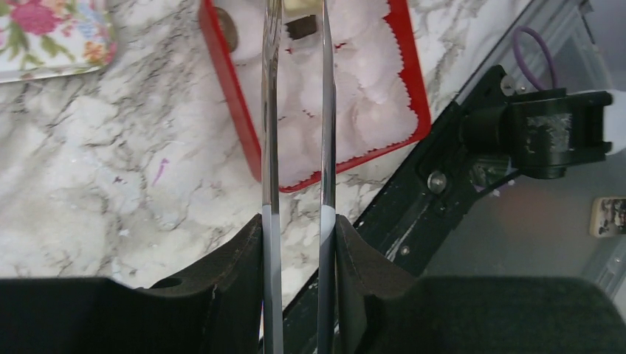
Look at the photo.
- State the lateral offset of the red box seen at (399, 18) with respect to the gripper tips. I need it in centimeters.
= 9.2 to the right
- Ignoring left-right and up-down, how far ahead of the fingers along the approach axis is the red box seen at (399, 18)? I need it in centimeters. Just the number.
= 24.6
